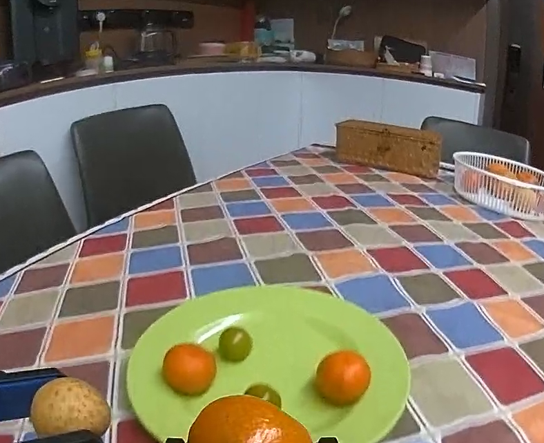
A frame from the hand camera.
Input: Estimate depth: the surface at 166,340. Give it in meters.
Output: roughly 0.339 m
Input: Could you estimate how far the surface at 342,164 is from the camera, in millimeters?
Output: roughly 1029 mm
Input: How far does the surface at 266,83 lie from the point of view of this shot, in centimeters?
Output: roughly 185.5 cm
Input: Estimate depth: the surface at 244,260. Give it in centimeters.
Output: roughly 51.5 cm
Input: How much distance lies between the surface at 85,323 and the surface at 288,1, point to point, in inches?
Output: roughly 93.7 in
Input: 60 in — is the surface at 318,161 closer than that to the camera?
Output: yes
